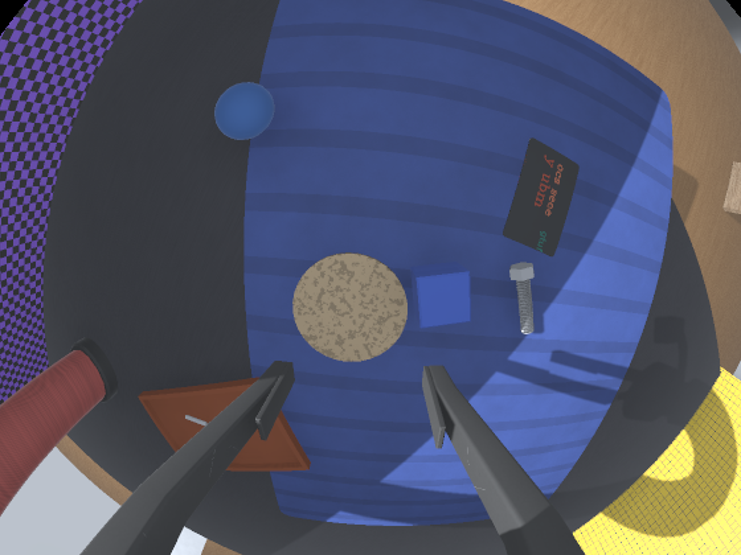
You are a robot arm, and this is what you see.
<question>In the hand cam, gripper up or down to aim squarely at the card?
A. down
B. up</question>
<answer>B. up</answer>
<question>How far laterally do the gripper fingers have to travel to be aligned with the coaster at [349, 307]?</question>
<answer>left 1.2 cm</answer>
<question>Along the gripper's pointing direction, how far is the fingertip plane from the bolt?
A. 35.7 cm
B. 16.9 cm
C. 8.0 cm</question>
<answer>C. 8.0 cm</answer>
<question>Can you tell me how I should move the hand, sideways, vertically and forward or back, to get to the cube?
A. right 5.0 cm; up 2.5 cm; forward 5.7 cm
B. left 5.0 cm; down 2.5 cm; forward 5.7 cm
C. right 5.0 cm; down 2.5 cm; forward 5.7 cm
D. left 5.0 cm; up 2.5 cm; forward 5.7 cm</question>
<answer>A. right 5.0 cm; up 2.5 cm; forward 5.7 cm</answer>
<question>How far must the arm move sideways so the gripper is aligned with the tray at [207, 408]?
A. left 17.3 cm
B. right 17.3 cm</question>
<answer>A. left 17.3 cm</answer>
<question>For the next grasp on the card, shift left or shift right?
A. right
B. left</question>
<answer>A. right</answer>
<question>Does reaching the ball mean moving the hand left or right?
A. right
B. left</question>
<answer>B. left</answer>
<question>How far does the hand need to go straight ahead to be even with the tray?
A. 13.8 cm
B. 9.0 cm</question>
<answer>B. 9.0 cm</answer>
